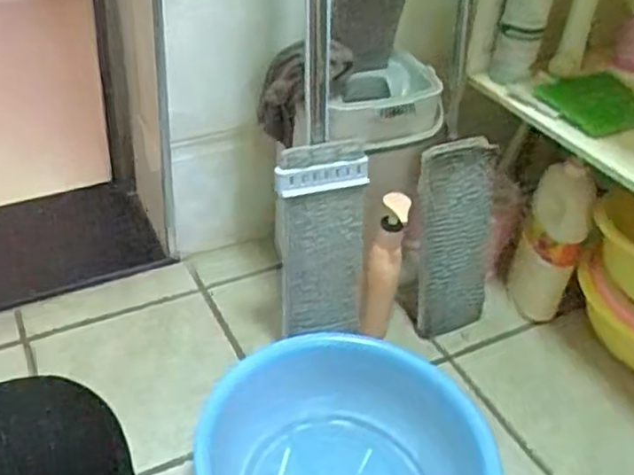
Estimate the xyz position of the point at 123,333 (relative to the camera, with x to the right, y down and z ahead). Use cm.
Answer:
(-30.9, 15.4, 110.8)

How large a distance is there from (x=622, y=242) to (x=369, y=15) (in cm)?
51.5

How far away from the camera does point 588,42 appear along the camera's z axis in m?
1.10

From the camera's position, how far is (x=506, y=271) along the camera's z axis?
1288 millimetres

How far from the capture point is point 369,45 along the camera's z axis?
1075mm

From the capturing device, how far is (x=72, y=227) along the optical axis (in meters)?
1.40

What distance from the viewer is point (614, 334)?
1167mm

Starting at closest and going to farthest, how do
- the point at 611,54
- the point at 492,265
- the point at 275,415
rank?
1. the point at 275,415
2. the point at 611,54
3. the point at 492,265

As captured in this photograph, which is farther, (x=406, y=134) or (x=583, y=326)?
(x=583, y=326)

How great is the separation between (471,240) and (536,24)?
35.0 centimetres

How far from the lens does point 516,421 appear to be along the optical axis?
1074 millimetres

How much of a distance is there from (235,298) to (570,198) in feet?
1.84

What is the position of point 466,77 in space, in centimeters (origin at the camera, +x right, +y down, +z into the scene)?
(22.9, -24.5, 107.8)

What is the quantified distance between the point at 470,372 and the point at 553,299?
20.4cm

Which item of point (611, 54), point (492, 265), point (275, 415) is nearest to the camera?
point (275, 415)

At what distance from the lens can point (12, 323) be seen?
108.1cm

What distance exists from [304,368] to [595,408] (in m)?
0.46

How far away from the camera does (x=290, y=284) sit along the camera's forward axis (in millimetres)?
1072

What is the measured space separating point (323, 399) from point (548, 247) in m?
0.46

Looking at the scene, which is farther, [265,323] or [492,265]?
[492,265]

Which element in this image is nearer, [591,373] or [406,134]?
[406,134]

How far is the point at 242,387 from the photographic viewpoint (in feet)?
3.17

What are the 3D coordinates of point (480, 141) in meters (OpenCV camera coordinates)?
(0.244, -0.145, 1.062)
